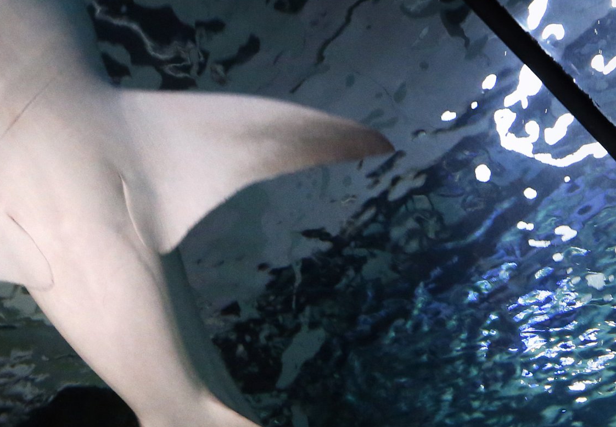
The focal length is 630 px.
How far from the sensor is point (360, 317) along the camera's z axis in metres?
7.61

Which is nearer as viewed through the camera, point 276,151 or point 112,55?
point 276,151

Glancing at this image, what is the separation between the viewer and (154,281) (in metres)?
3.07

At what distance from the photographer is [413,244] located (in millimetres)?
6768

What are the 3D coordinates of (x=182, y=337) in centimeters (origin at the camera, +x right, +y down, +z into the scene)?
(-65, 65, 321)

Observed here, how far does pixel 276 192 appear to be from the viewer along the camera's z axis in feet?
18.4

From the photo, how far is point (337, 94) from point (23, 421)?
6.01 m

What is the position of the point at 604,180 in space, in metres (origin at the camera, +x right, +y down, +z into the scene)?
(3.14, -0.33, 6.69)

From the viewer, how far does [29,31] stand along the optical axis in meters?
2.56

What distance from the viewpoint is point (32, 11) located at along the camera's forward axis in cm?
257

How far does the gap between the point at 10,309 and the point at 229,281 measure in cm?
213

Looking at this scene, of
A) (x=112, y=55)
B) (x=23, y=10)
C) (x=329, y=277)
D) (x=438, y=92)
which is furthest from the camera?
(x=329, y=277)

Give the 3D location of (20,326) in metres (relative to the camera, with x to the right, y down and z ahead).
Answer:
(-2.94, 1.16, 6.34)

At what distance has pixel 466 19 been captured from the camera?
475cm

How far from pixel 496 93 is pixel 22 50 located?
3.94 meters

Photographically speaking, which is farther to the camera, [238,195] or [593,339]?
[593,339]

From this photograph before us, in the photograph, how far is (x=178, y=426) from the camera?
3544 mm

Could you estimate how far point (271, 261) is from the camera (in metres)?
6.31

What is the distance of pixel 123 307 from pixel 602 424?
40.4 ft

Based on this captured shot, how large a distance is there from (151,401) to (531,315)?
652cm

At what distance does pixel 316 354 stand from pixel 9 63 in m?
6.06

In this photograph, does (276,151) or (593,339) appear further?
(593,339)

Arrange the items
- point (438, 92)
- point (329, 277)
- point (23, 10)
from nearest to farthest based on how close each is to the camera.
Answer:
point (23, 10) → point (438, 92) → point (329, 277)
